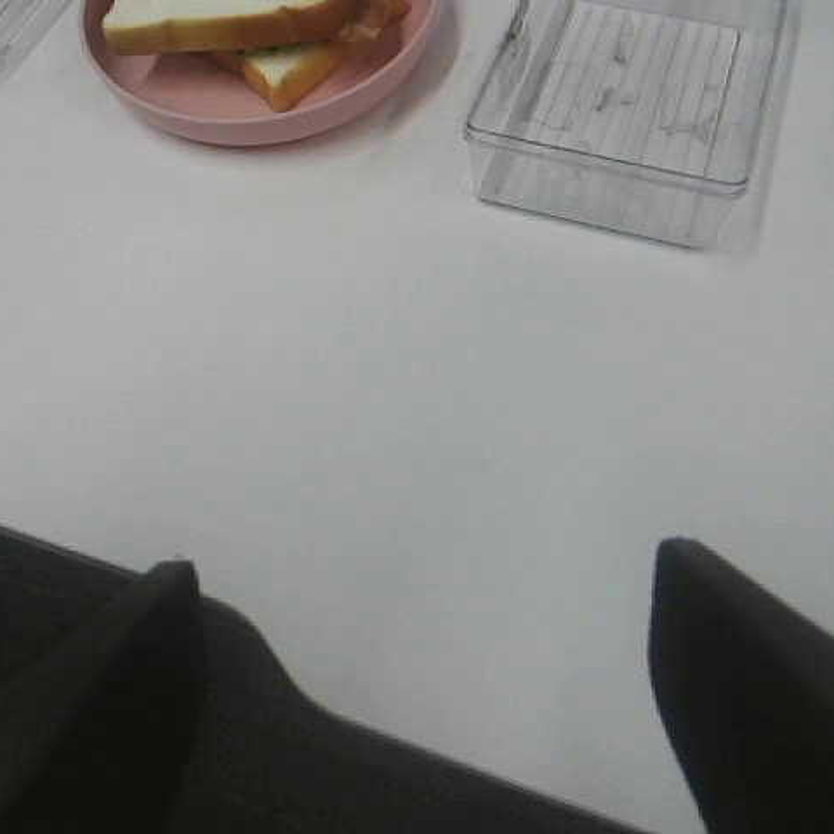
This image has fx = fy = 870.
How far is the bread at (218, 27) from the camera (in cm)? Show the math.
Actual size ≈ 12.4 cm
Edge pixels: (103, 27), (341, 27)
Apparent size = 341 - 103 = 238 px
Distance from the camera = focal length · actual size / apparent size = 870 · 12.4 / 238 = 45.3 cm
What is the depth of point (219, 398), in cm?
39.2
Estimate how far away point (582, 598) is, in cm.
33.9
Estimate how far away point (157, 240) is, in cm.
44.1
